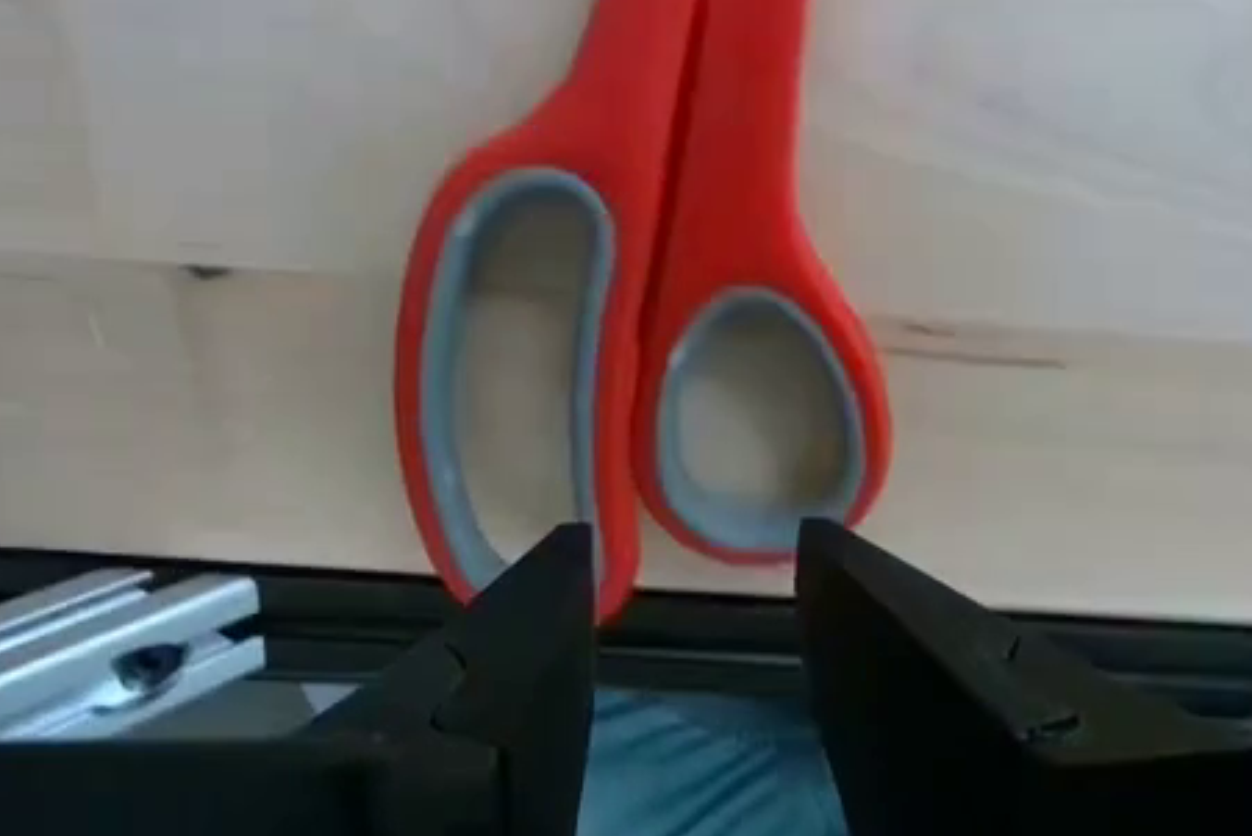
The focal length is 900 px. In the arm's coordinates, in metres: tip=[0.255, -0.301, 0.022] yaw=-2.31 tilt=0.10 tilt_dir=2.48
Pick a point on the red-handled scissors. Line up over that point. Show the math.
Red-handled scissors: at (637, 320)
Spot straight below the gripper: (690, 425)
Offset right in the picture ≈ -0.009 m
Offset up in the picture ≈ 0.019 m
Picture right, in the arm's axes = (cos(yaw), sin(yaw)) = (cos(-2.31), sin(-2.31)) = (-0.674, -0.739)
Picture up, in the arm's axes = (-sin(yaw), cos(yaw)) = (0.739, -0.674)
Move = offset right × picture right + offset up × picture up = -0.009 × (-0.674, -0.739) + 0.019 × (0.739, -0.674) = (0.020, -0.006) m
Target = tip + move = (0.255, -0.301) + (0.020, -0.006) = (0.275, -0.307) m
Distance to move = √(0.020² + (-0.006)²) = 0.021 m
Lined up already (within 0.02 m)? 0.021 ≥ 0.02, so no
